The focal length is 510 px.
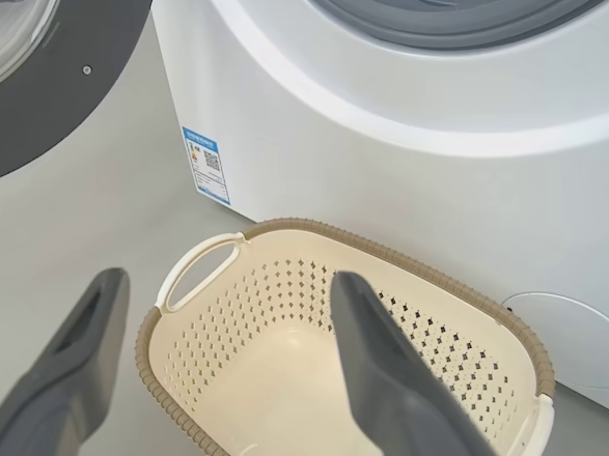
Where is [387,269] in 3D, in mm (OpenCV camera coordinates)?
(68, 35, 448)

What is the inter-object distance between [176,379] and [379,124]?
273 millimetres

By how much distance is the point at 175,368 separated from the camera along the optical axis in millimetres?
423

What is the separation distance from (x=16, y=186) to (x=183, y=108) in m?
0.368

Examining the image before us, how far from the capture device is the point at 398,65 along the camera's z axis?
39.7cm

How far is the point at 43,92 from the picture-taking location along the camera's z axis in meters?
0.394

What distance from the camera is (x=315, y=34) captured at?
0.423 m

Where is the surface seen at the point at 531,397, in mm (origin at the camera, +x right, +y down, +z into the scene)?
(156, 118, 390)

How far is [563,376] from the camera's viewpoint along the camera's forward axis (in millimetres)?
470

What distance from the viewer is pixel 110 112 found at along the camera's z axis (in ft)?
2.923

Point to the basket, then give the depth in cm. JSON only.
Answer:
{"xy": [255, 388], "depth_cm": 50.2}

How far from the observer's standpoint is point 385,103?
1.390 ft

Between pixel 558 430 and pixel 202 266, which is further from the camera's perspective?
pixel 202 266

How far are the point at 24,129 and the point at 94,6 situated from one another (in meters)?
0.120

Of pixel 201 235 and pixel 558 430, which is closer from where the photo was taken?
pixel 558 430

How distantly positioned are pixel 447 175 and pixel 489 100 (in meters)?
0.065

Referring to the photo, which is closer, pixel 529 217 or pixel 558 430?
pixel 529 217

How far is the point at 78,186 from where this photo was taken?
74.1 centimetres
